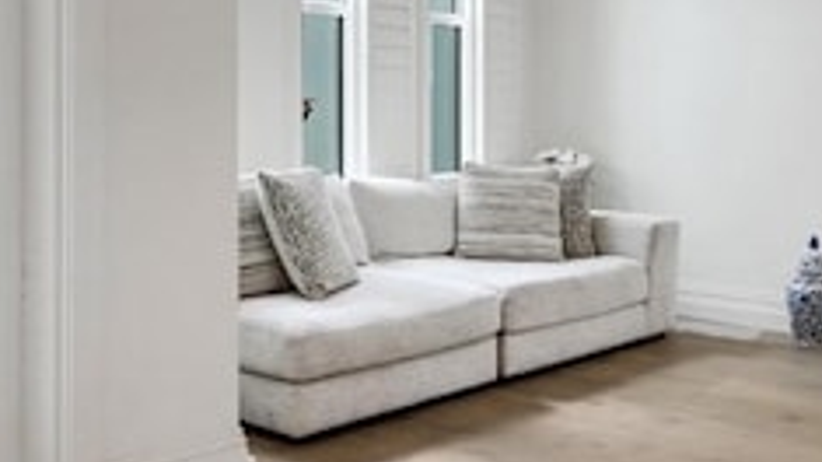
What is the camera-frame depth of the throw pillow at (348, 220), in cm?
460.9
